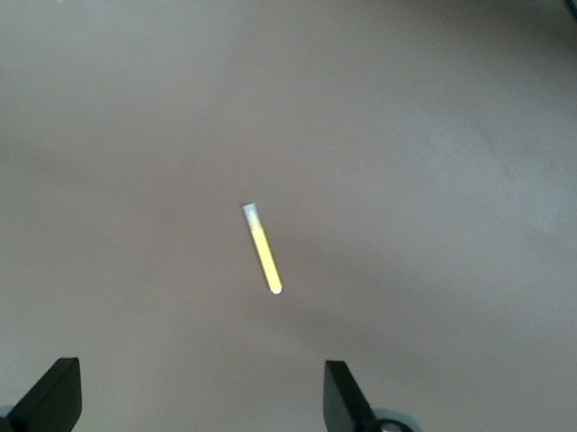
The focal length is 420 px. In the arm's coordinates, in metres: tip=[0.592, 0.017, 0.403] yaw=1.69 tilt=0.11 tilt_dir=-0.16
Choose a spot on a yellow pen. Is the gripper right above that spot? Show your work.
Yellow pen: pixel (249, 209)
Going straight down, the gripper lands at: (232, 196)
Offset right in the picture: about 0.022 m
Offset up in the picture: about -0.017 m
Picture right, in the arm's axes = (cos(yaw), sin(yaw)) = (cos(1.69), sin(1.69)) = (-0.119, 0.993)
Picture up, in the arm's axes = (-sin(yaw), cos(yaw)) = (-0.993, -0.119)
Move = offset right * picture right + offset up * picture up = 0.022 * (-0.119, 0.993) + (-0.017) * (-0.993, -0.119) = (0.014, 0.024) m
Target = tip + move = (0.592, 0.017) + (0.014, 0.024) = (0.606, 0.041) m
Length of the move = sqrt(0.014^2 + 0.024^2) = 0.028 m
Lined up (within 0.02 m)? 0.028 >= 0.02, so no
